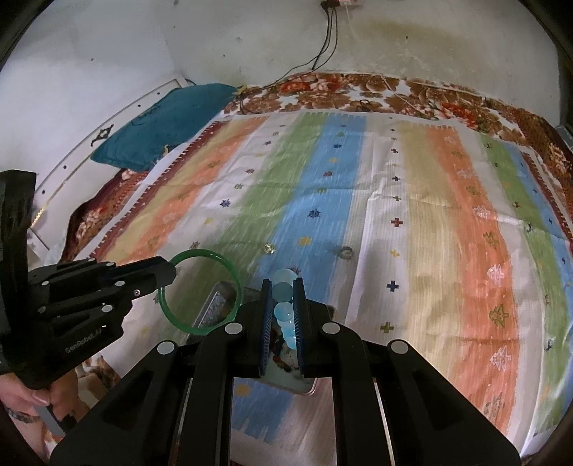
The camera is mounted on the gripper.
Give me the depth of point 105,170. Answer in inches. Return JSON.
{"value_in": 27.3}

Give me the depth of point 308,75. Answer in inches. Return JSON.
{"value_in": 31.5}

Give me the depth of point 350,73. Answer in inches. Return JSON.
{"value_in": 28.7}

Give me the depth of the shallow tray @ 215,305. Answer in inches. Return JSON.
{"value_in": 9.5}

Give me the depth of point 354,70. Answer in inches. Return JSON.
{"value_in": 28.2}

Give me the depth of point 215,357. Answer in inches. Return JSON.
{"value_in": 2.4}

